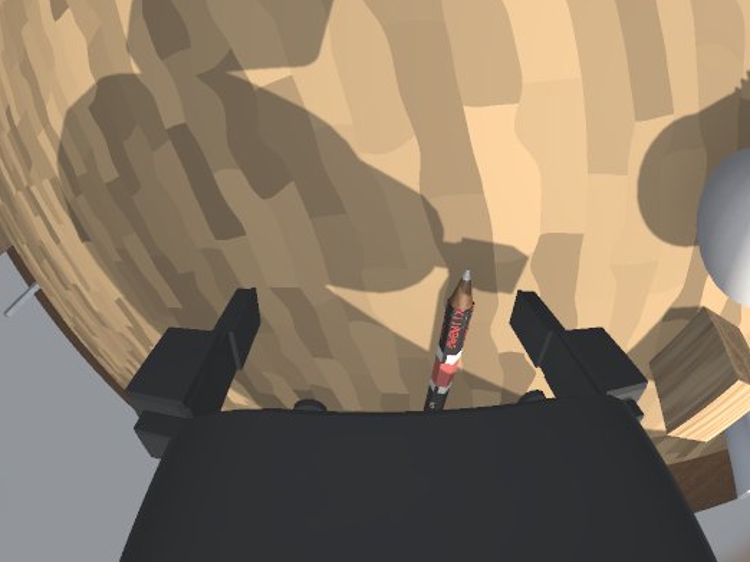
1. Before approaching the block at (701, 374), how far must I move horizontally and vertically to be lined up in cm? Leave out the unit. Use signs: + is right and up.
[+12.4, -1.7]
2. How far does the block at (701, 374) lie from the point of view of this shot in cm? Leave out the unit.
7.7
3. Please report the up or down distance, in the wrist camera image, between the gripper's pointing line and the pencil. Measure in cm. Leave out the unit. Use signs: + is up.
-2.6
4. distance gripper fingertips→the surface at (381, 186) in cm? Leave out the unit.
3.8
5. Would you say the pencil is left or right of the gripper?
right
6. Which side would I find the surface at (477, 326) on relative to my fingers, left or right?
right
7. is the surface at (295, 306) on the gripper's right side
no
